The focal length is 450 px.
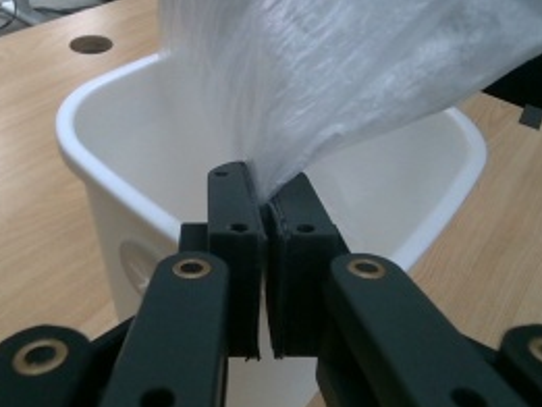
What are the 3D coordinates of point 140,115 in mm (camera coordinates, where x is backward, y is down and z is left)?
(-182, -36, 54)

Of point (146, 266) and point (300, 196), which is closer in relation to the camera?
point (300, 196)

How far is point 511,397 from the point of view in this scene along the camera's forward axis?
5.2cm

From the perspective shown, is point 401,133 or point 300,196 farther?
point 401,133

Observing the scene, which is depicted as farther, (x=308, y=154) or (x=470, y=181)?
(x=470, y=181)

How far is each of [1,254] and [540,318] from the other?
0.363m

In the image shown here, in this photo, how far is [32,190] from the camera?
32.9 centimetres

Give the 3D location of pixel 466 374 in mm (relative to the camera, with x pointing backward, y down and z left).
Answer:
(-55, 20, -23)

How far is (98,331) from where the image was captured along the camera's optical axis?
0.254m

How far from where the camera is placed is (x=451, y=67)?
0.115 metres

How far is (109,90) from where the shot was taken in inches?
6.41

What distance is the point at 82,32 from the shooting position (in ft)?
1.735

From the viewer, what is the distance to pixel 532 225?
1.263 ft

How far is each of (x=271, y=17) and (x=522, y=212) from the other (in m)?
0.349

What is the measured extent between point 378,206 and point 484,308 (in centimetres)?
15.7

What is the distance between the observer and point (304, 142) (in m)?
0.118

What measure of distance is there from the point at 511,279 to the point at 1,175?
39.1 centimetres

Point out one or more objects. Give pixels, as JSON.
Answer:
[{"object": "film", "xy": [368, 59]}]
